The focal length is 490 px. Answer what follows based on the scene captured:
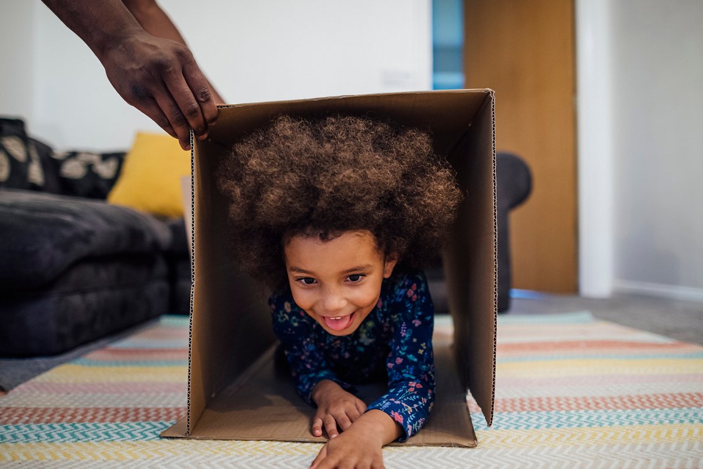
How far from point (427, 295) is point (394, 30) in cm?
278

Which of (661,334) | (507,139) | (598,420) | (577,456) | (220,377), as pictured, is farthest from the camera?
(507,139)

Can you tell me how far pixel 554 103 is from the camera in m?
3.10

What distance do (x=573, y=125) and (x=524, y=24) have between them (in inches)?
30.1

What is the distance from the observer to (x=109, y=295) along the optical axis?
1538mm

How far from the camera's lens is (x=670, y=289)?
99.5 inches

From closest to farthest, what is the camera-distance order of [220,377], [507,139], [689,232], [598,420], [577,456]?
[577,456]
[598,420]
[220,377]
[689,232]
[507,139]

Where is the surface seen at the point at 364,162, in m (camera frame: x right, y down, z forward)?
(0.02, -0.10, 0.71)

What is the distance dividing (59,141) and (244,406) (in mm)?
2863

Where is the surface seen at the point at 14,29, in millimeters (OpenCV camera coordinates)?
(-1953, -1186, 2862)

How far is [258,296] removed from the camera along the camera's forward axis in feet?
3.82

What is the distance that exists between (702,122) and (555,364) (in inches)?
71.0

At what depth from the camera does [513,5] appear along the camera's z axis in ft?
10.9

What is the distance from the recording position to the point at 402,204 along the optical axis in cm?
76

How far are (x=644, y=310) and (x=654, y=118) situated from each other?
107cm

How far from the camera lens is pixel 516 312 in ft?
6.95

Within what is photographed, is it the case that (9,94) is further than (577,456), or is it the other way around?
(9,94)

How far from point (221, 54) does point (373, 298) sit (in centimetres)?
283

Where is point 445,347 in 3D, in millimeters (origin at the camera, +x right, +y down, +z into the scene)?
(256, 307, 1348)

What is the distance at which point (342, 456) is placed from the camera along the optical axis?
59 cm

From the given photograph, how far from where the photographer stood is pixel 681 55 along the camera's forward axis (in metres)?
2.40

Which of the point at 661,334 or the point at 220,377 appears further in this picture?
the point at 661,334

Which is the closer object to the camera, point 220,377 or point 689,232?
point 220,377
